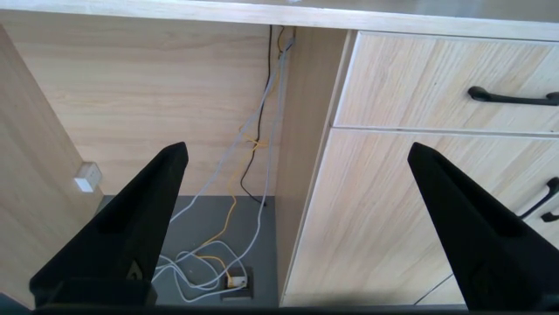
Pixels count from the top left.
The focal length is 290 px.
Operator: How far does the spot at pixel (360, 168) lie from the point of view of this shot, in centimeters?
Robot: 41 cm
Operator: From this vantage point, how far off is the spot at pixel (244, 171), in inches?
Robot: 45 in
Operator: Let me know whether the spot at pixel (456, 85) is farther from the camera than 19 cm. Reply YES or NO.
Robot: YES
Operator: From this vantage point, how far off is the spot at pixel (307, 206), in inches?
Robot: 19 in
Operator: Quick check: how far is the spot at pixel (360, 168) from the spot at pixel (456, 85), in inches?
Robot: 6 in
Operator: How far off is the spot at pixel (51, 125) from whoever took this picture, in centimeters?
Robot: 90 cm
